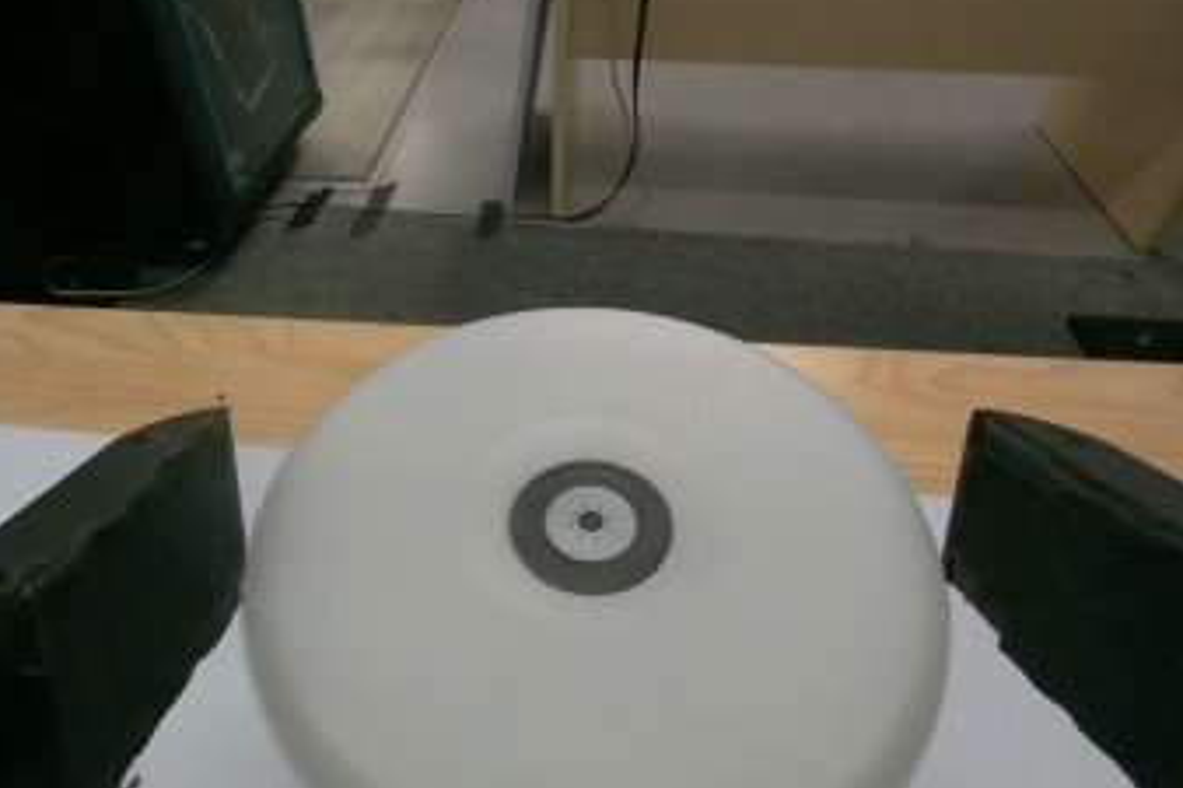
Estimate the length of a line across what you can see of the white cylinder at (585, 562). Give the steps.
True size ≈ 7.7 cm
Edge pixels: (250, 562), (936, 562)
Size in the image = 936 - 250 = 686 px
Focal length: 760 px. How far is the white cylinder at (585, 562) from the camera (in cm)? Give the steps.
Distance from the camera = focal length · true size / size in the image = 760 · 7.7 / 686 = 8.5 cm
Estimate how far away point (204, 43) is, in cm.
131.6
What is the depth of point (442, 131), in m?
1.887
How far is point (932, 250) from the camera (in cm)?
150.7
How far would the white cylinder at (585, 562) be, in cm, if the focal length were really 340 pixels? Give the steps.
Distance from the camera = focal length · true size / size in the image = 340 · 7.7 / 686 = 3.8 cm
